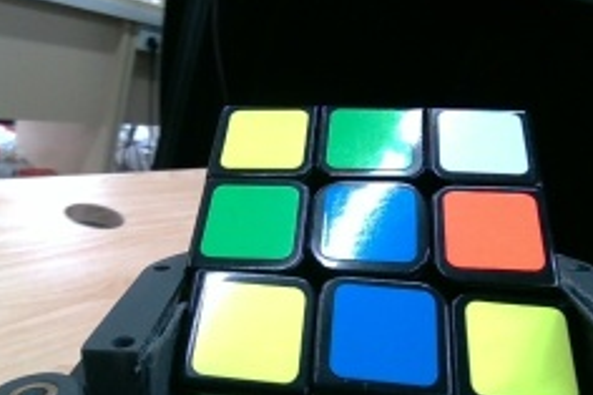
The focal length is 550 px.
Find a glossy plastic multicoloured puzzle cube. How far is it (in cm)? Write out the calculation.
Pixel: (380, 378)
Edge pixels: (192, 305), (564, 305)
Size in the image = 564 - 192 = 372 px
Physical size ≈ 5.9 cm
Depth = focal length × physical size / size in the image = 550 × 5.9 / 372 = 8.7 cm
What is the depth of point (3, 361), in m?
0.286
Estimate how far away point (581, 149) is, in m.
0.993
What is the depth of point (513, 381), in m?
0.079
